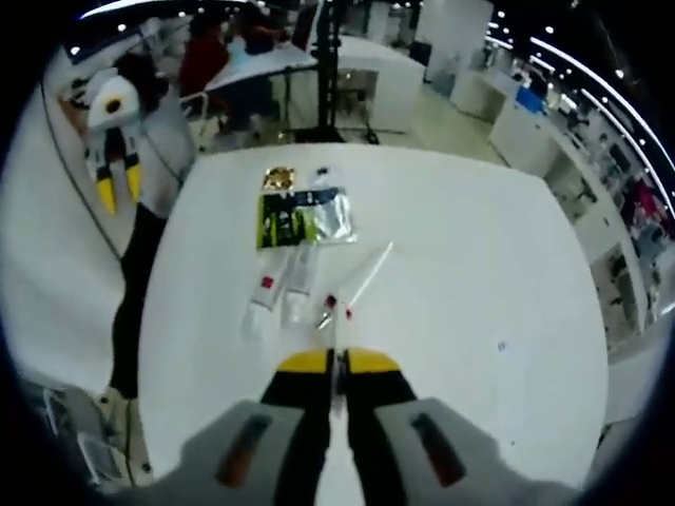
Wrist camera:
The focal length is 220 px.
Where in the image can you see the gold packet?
278,177
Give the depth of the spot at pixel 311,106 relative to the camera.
150.6 cm.
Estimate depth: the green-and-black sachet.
35.2 cm.
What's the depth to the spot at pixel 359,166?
44.4 cm.
